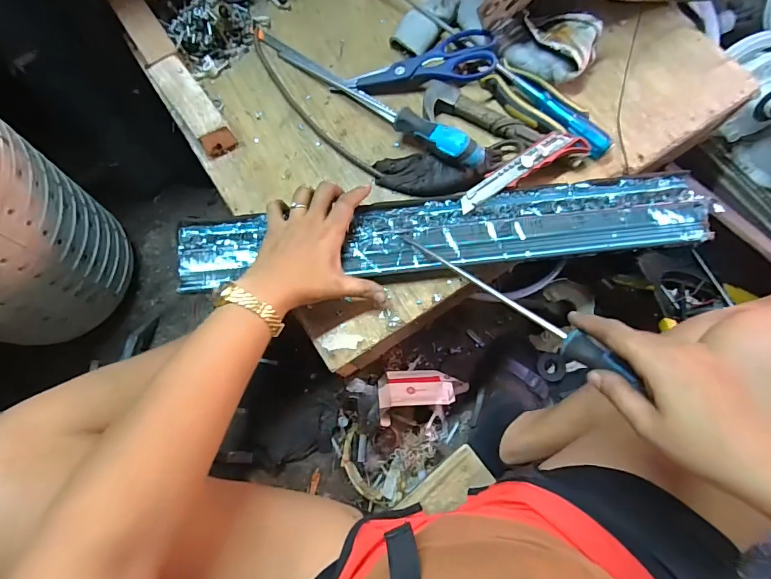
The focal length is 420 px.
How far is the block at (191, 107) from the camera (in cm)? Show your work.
Edge pixels: (158, 61), (227, 153)
True size parallel to the image plane: about 13.7 cm
Size in the image = sqrt((227 - 158)^2 + (153 - 61)^2) = 115 px
Depth = focal length * true size / size in the image = 420 * 13.7 / 115 = 50.0 cm
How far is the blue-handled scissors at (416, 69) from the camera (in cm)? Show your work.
Edge pixels: (365, 92), (492, 37)
True size parallel to the image plane: about 16.8 cm
Size in the image = sqrt((492 - 365)^2 + (92 - 37)^2) = 138 px
Depth = focal length * true size / size in the image = 420 * 16.8 / 138 = 51.1 cm
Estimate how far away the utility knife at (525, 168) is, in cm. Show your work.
Edge pixels: (460, 202), (584, 140)
True size parallel to the image plane: about 15.5 cm
Size in the image = sqrt((584 - 460)^2 + (202 - 140)^2) = 139 px
Depth = focal length * true size / size in the image = 420 * 15.5 / 139 = 46.8 cm
